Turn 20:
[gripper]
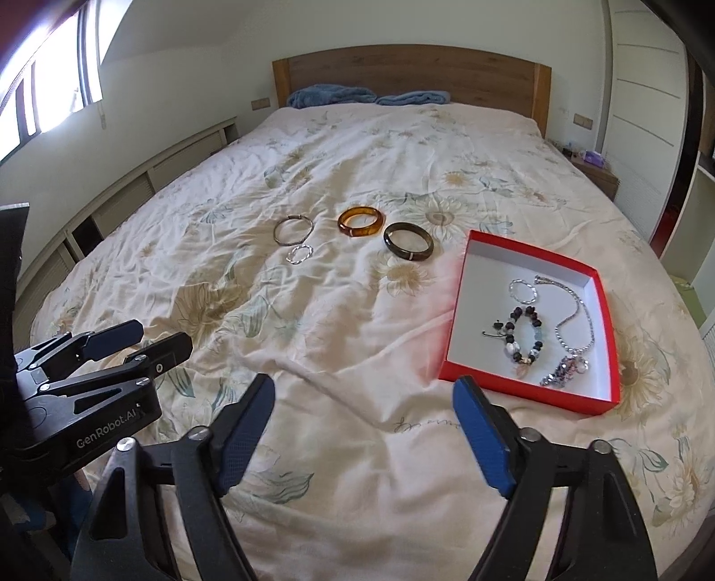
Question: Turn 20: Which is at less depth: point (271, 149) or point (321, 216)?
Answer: The nearer one is point (321, 216).

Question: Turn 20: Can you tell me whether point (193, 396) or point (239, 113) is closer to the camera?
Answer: The nearer one is point (193, 396).

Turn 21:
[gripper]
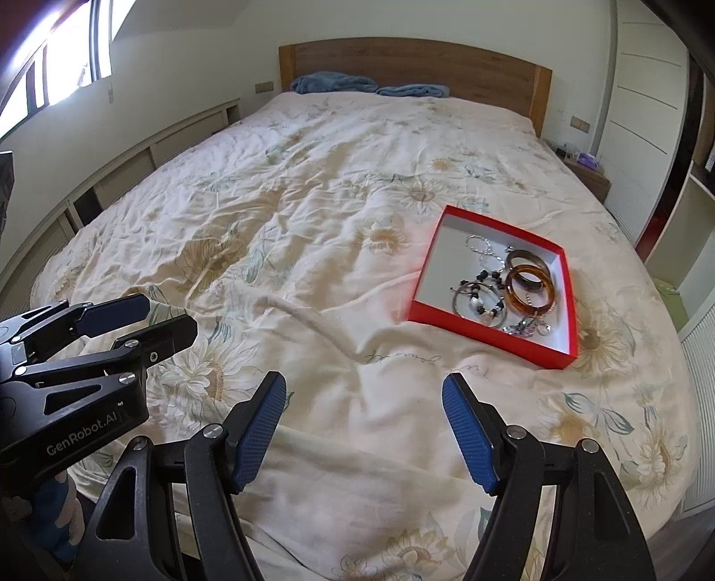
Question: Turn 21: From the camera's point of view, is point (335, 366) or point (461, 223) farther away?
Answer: Point (461, 223), by depth.

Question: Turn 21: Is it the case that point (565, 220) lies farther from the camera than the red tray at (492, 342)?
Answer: Yes.

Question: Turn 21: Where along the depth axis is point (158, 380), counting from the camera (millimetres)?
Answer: I'd estimate 231 mm.

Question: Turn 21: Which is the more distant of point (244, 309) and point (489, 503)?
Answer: point (244, 309)

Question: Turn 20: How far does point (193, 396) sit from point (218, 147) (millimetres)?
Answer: The distance is about 2125 mm.

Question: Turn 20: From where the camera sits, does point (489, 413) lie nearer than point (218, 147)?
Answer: Yes.

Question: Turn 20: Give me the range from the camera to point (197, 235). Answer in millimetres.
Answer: The depth is 444 mm.

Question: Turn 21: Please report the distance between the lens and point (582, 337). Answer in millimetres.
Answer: 280 mm.

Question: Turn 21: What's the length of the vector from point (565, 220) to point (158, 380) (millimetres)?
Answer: Roughly 719 mm in a straight line.

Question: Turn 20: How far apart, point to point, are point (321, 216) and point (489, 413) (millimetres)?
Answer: Best guess: 443 mm.

